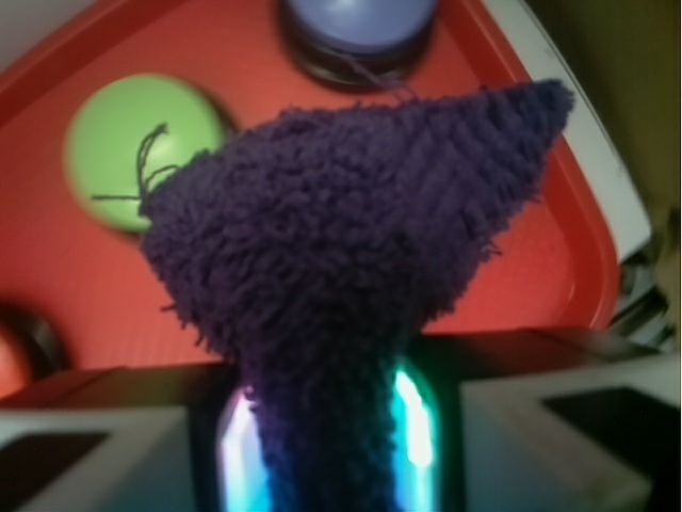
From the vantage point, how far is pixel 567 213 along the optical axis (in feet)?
0.629

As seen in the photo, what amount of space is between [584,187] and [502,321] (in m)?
0.086

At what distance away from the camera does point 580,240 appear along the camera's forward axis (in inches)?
7.59

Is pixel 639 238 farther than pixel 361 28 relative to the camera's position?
Yes

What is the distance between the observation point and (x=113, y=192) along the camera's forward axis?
16.2 cm

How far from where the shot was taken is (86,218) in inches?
7.50

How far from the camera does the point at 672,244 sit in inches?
7.58

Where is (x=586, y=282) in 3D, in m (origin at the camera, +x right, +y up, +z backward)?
(0.151, -0.012, -0.194)

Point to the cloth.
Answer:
(341, 299)

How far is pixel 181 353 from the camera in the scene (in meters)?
0.193

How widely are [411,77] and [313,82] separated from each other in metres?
0.055

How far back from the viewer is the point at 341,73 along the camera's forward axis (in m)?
0.181

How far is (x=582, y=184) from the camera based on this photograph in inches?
7.20

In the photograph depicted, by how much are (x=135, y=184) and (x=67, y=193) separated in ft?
0.210

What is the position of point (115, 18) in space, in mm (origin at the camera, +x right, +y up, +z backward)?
(-117, 136, -181)

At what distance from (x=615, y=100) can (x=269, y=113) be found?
0.659 feet
